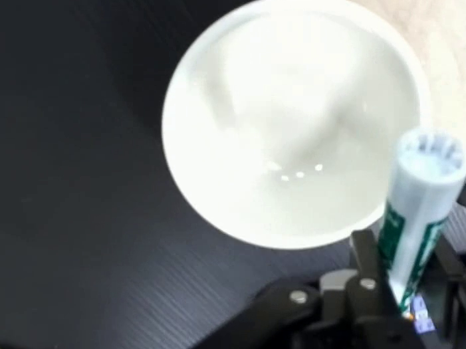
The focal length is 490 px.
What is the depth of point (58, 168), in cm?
29.0
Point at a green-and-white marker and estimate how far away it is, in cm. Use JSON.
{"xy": [431, 166], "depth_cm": 12.5}
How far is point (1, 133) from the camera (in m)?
0.27
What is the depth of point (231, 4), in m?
0.26
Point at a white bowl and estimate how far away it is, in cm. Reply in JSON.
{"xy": [298, 93], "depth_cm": 28.4}
